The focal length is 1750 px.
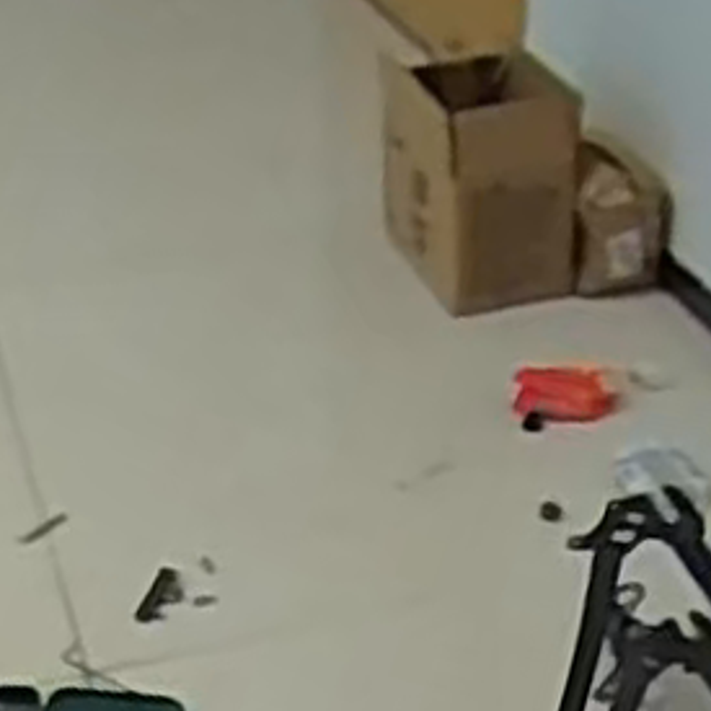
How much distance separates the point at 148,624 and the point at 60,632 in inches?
3.33

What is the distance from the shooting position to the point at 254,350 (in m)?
1.876

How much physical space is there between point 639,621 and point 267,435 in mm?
447

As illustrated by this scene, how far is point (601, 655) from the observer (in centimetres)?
149.2

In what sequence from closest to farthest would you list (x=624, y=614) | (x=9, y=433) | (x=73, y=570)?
(x=624, y=614), (x=73, y=570), (x=9, y=433)

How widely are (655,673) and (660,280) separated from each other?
67.4cm

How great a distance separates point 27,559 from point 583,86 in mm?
805

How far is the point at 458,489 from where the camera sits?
5.674 feet

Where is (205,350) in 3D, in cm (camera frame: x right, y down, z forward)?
(-16.4, -0.6, 191.1)

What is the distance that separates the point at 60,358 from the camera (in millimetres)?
1986

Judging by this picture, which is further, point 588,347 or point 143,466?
point 588,347

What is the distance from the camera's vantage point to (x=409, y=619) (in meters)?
1.567

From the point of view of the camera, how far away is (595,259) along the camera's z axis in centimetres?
206.6

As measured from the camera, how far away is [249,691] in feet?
4.876

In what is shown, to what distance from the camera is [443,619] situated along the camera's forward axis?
1.562 metres

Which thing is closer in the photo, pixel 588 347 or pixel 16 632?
pixel 16 632

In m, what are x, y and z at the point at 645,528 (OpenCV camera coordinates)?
(0.228, 0.138, 1.411)

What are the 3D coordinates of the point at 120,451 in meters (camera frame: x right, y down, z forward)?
(-0.239, 0.097, 1.768)

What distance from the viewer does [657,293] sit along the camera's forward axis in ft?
6.646

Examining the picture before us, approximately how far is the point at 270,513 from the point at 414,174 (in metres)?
0.523

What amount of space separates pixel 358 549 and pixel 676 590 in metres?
0.299

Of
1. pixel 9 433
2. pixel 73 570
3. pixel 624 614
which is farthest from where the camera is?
pixel 9 433

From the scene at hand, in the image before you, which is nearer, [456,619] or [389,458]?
[456,619]
